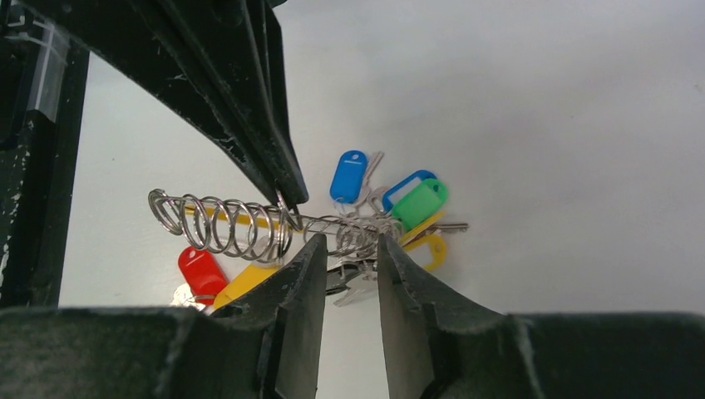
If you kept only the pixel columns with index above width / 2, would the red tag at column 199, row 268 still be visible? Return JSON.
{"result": "no"}
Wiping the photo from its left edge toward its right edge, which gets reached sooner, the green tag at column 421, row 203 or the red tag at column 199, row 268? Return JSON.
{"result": "the red tag"}
